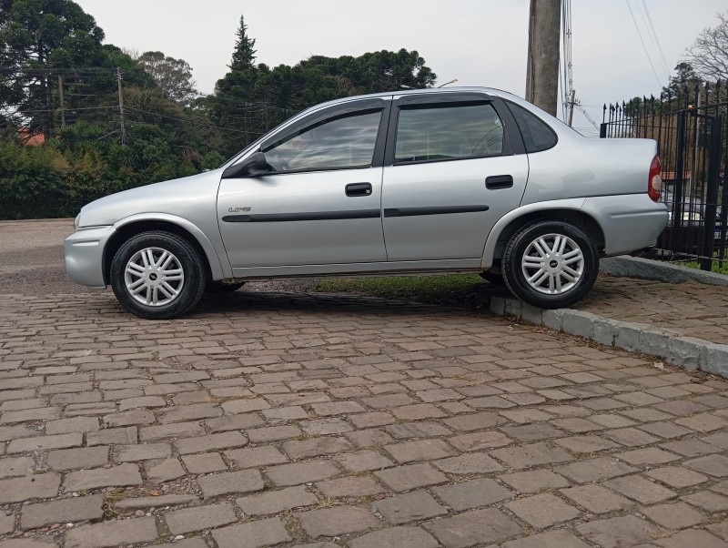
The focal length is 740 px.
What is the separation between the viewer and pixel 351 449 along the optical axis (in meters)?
3.33

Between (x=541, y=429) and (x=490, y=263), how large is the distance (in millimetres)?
2609

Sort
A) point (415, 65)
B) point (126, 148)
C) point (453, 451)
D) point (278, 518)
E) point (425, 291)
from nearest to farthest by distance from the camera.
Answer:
point (278, 518)
point (453, 451)
point (425, 291)
point (126, 148)
point (415, 65)

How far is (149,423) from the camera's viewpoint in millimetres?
3646

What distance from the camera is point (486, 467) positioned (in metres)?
3.12

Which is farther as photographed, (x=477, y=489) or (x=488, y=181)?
(x=488, y=181)

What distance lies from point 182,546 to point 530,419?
1.92 m

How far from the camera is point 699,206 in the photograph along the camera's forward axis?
7379mm

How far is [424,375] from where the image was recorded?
14.8 ft

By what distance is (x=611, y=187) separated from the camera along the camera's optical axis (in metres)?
5.86

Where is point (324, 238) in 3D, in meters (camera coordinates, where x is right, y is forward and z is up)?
(-0.32, 6.02, 0.29)

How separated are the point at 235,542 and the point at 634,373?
294 centimetres

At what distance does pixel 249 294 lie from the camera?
774cm

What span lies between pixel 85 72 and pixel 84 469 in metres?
62.0

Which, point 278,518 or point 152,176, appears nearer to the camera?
point 278,518

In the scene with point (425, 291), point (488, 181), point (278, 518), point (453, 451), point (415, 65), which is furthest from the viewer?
point (415, 65)

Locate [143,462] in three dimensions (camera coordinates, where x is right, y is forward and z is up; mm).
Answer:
(-944, 3162, -808)

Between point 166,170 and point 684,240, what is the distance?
4516 cm

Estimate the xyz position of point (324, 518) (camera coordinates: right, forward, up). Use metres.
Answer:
(-0.14, 2.69, -0.89)

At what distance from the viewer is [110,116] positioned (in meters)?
57.0

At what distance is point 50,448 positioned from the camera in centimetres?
332

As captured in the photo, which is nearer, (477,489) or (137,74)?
(477,489)

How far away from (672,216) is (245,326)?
458 cm
